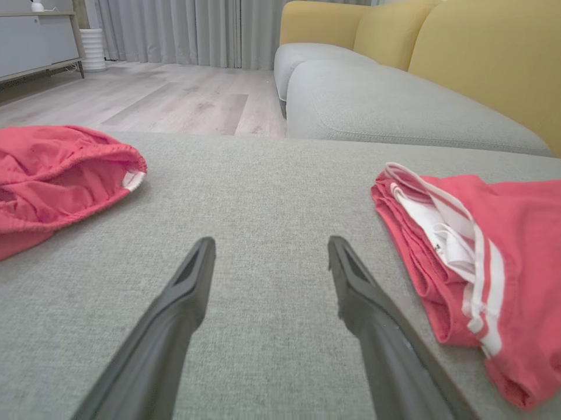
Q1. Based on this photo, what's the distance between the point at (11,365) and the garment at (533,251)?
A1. about 30.2cm

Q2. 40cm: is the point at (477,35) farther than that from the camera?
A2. yep

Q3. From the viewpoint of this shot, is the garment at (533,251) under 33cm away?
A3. yep

